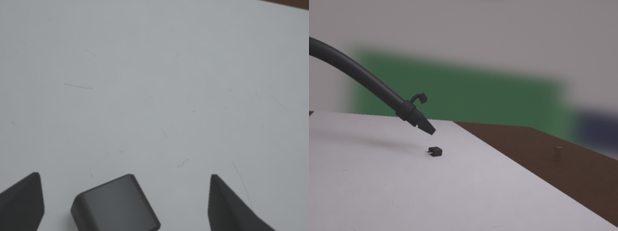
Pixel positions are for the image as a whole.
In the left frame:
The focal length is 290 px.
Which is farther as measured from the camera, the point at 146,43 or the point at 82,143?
the point at 146,43

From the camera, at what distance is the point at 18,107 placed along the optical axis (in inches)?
7.96

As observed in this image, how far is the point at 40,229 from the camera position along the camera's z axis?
162 millimetres

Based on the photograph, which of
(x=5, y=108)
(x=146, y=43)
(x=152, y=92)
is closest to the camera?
(x=5, y=108)

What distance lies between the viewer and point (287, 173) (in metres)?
0.254

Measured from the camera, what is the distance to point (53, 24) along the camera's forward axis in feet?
0.865

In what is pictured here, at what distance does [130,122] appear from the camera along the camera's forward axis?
0.748 feet

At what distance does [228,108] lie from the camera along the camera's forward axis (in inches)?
10.97

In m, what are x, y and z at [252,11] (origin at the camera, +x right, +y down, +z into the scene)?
(0.144, -0.153, 0.427)

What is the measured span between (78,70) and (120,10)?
0.107 meters

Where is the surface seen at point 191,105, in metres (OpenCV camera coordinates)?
(0.033, -0.009, 0.263)

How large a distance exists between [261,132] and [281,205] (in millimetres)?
70

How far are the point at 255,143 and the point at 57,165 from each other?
0.558 ft

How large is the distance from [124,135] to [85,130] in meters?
0.028

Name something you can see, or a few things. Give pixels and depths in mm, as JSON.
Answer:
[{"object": "plug", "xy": [115, 213], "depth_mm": 156}]

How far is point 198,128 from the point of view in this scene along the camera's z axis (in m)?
0.249

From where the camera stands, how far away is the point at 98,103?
0.228 meters
